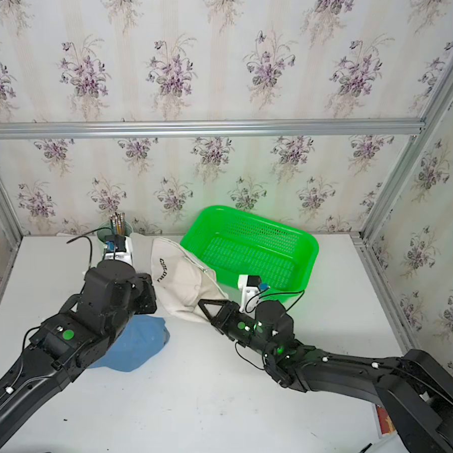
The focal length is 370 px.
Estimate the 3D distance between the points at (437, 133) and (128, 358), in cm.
98.9
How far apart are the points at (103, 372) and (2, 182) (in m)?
0.648
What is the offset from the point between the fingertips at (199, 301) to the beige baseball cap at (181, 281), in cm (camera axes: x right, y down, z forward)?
-4.1, -4.4, 2.2
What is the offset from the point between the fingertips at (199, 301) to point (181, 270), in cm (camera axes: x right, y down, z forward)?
-4.0, -7.1, 2.6
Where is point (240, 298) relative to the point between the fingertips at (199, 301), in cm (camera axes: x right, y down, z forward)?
8.4, -1.1, -5.6
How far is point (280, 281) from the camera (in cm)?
110.7
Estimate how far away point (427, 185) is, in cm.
100.4
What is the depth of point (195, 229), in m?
1.144
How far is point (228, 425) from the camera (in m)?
0.846
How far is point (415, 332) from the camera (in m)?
1.050
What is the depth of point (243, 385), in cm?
89.8
